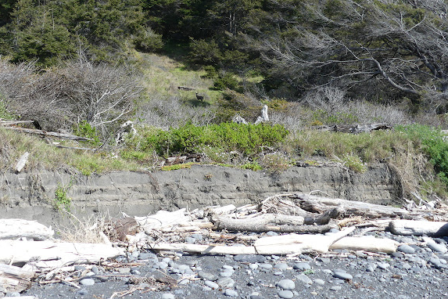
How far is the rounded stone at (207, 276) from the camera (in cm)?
522.7
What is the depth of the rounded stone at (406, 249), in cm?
625.4
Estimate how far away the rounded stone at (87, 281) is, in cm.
501.2
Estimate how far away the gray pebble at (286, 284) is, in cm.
500.6
